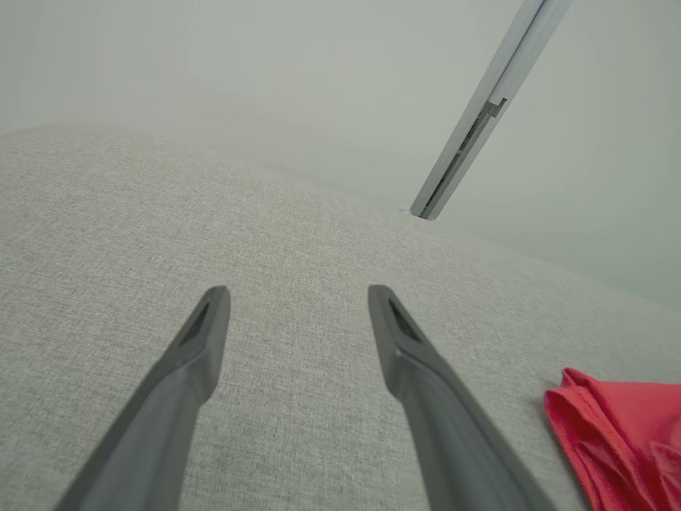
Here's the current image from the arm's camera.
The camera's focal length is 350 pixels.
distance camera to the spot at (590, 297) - 41.7 cm.
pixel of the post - (479, 113)
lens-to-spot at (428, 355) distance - 7.7 cm.
